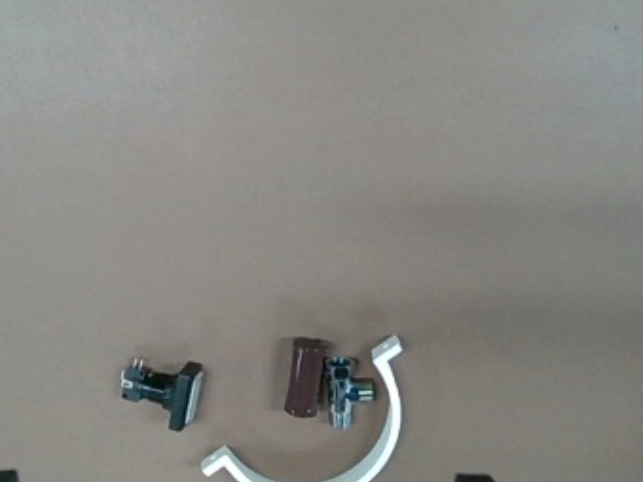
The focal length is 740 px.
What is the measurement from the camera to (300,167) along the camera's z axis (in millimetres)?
594

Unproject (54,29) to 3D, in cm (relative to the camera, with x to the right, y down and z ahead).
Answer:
(-20.8, -16.4, 55.8)

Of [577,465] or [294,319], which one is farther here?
[577,465]

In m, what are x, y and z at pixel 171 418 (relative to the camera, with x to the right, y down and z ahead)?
(-0.123, 0.145, 0.596)

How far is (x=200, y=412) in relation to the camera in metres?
0.625

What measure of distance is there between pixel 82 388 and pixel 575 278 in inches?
16.78

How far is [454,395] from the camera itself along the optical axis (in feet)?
2.098

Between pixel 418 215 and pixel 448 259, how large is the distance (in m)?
0.045

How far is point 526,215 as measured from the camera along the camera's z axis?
61.5 cm

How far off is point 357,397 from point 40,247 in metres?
0.289

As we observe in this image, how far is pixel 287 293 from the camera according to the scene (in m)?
0.612

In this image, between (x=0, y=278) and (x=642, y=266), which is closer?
(x=0, y=278)

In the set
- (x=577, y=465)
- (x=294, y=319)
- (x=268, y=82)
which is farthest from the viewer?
(x=577, y=465)

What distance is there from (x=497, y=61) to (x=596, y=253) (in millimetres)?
181

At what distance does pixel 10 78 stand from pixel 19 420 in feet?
0.936

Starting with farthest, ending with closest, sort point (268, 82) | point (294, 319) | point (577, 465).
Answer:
1. point (577, 465)
2. point (294, 319)
3. point (268, 82)

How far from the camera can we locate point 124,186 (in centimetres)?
58.5

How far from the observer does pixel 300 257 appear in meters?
0.607

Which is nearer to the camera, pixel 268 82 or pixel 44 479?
pixel 268 82

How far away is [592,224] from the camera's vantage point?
2.038 feet

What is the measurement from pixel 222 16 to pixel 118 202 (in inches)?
6.65

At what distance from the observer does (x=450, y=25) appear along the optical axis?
1.909 feet

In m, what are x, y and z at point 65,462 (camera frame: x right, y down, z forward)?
(-0.222, 0.191, 0.623)
